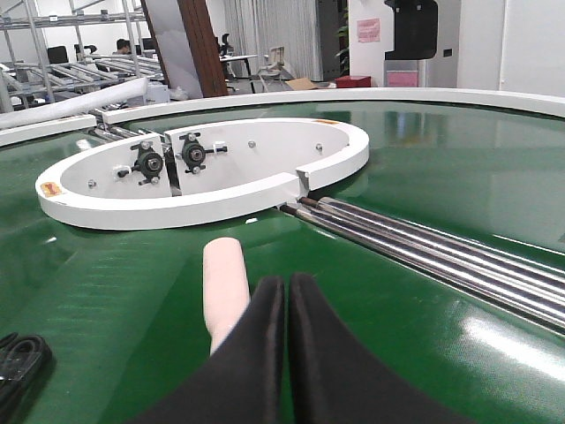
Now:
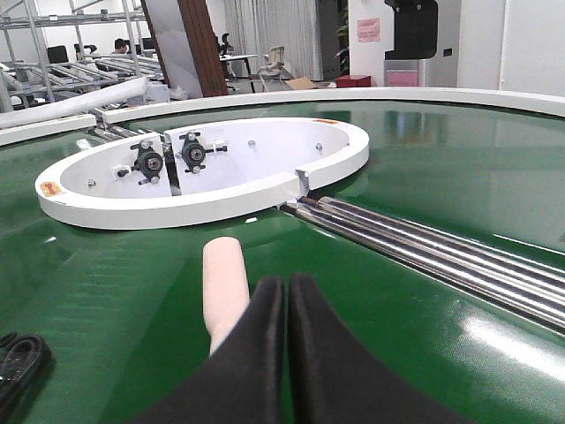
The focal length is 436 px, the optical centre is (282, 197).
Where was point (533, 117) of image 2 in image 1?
[533, 118]
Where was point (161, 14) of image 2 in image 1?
[162, 14]
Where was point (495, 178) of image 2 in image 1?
[495, 179]
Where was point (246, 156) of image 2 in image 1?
[247, 157]
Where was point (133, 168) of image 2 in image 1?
[133, 168]
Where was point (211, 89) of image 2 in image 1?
[211, 90]
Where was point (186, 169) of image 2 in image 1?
[186, 169]
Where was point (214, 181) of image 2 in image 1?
[214, 181]
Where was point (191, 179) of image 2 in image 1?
[191, 180]
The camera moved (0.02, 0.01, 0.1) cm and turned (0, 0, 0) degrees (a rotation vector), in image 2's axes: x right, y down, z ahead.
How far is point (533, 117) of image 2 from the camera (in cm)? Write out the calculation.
Same point in image 1: (533, 118)
Lens distortion: small
Corrected for the turn = (533, 118) rotated by (0, 0, 0) degrees = (533, 118)
Disparity in y = 118 - 117 = 1 px, too small to triangulate
Depth ≈ 105.1 cm
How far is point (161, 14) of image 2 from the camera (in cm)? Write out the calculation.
Same point in image 1: (162, 14)
Lens distortion: small
Corrected for the turn = (162, 14) rotated by (0, 0, 0) degrees = (162, 14)
Disparity in x = 162 - 161 = 1 px, too small to triangulate
Depth ≈ 211.3 cm
